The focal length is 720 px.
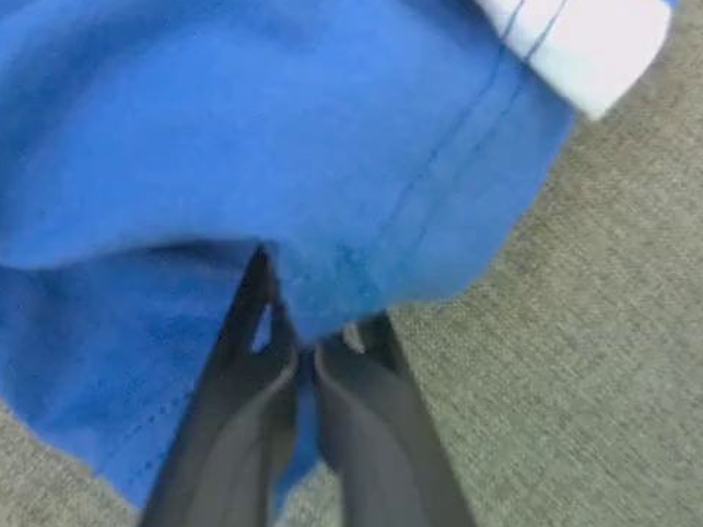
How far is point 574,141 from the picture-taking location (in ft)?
0.503

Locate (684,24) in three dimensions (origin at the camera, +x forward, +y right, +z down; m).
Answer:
(0.160, 0.074, -0.053)

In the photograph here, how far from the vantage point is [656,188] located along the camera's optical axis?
0.512ft

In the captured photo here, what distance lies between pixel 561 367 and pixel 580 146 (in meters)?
0.045

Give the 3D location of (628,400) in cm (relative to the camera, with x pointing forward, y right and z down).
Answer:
(15.3, 5.5, 2.7)

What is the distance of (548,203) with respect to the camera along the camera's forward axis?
0.152m

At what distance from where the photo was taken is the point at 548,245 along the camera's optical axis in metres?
0.152

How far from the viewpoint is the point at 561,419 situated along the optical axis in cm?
15.1

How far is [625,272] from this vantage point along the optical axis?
154mm

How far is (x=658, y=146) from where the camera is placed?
0.515ft

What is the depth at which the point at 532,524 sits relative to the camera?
5.88 inches

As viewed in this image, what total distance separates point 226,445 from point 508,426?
0.090 m

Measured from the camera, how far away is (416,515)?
0.065 m

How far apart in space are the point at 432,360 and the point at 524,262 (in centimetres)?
2.7

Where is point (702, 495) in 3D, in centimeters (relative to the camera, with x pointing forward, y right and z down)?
(15.5, 6.9, 4.6)
